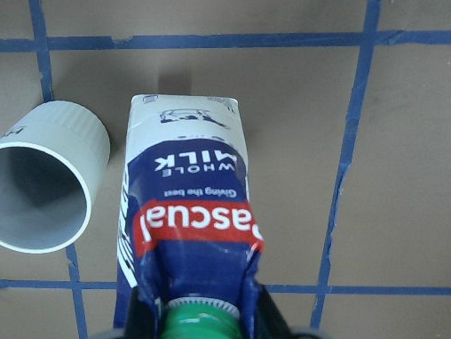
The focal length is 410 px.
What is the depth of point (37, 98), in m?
0.337
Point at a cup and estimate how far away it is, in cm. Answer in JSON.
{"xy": [29, 187], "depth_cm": 34.0}
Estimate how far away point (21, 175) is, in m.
0.336
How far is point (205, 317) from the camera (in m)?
0.139
